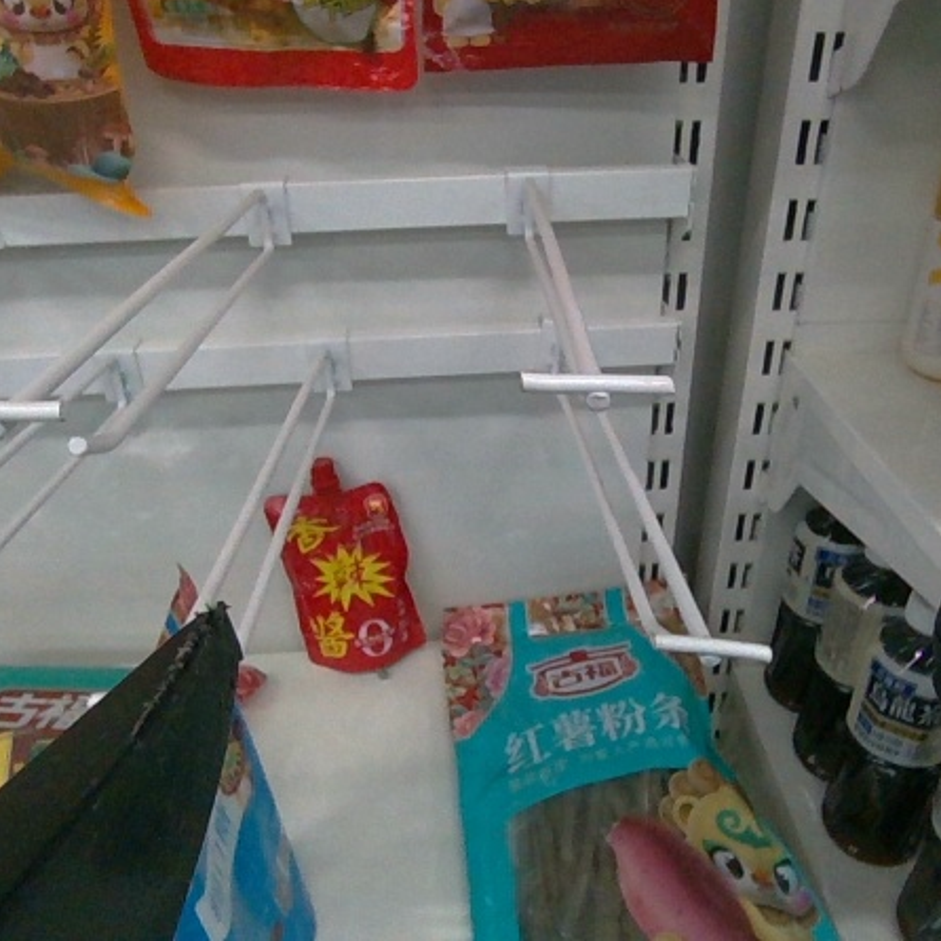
How far are the tips of the gripper jaws from the white shelf board at x=933, y=488? Tell me briefly. 40.4 cm.
